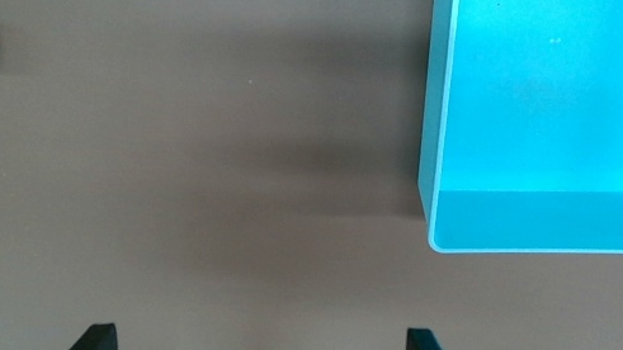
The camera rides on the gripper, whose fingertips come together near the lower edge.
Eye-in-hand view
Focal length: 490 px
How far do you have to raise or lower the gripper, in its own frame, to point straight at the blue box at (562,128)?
Up by 55 mm.

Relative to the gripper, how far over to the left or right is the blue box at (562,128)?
Right by 272 mm.

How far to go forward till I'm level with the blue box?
About 319 mm.

